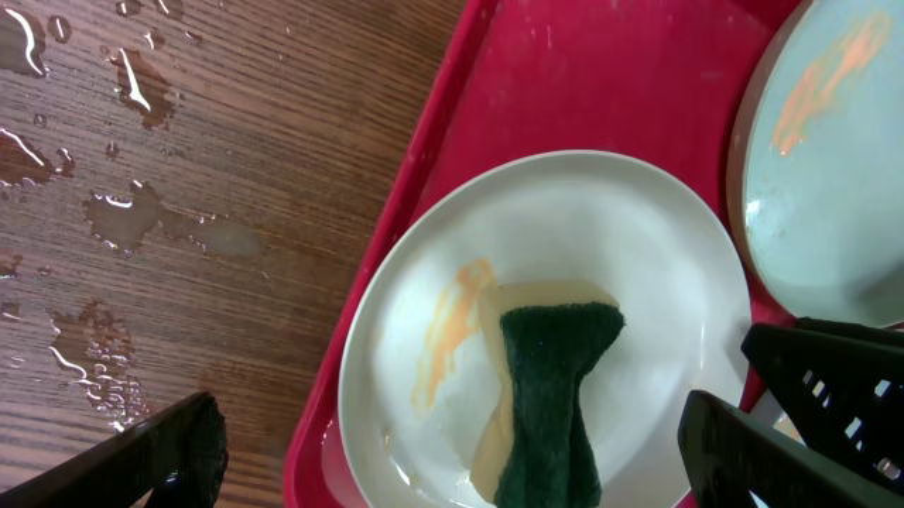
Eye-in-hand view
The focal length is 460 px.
1. With pixel x growing to the right, is the gripper's x-coordinate larger or smaller than the sponge at (554, 332)'s in the camera image?
smaller
2. Gripper's trailing side when heading for the sponge at (554, 332), camera view: right or left?
left
